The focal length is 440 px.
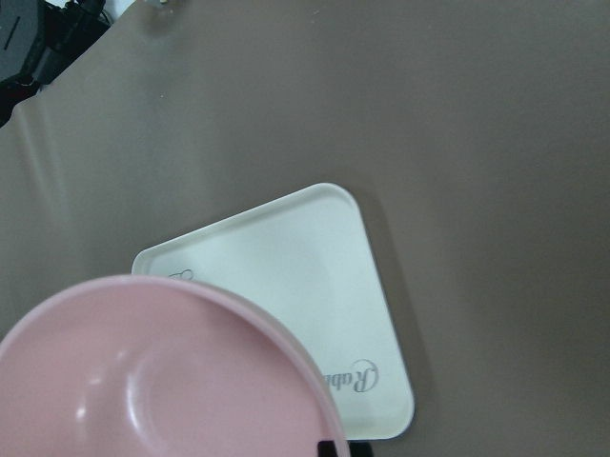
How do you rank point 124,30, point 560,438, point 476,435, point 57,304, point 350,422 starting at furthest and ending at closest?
point 124,30
point 350,422
point 476,435
point 560,438
point 57,304

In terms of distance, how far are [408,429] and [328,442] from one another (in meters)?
0.23

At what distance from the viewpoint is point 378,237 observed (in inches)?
14.59

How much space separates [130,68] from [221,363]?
450 millimetres

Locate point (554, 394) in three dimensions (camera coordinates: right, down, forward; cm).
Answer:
(17.3, 11.7, 30.6)

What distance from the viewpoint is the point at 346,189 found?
1.244ft

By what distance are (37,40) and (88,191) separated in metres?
0.22

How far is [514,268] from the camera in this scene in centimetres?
31.7

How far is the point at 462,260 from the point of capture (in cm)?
33.6

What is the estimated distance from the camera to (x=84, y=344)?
0.20 m

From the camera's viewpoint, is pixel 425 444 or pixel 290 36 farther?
pixel 290 36

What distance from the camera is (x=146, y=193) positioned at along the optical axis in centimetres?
52.4

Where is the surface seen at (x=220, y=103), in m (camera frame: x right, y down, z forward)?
(-0.089, -0.129, 0.458)

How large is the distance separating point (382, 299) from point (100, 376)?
0.23 meters

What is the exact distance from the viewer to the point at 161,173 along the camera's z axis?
0.51 metres

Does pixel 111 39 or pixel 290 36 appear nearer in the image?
pixel 290 36

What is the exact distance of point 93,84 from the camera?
57.0cm

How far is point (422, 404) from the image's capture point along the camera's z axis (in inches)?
13.99

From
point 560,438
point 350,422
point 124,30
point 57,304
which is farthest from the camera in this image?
point 124,30

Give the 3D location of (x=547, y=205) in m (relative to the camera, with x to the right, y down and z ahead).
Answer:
(0.167, -0.015, 0.304)

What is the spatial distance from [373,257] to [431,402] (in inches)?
4.88

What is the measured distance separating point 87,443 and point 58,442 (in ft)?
0.04

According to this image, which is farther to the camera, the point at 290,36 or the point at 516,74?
the point at 290,36
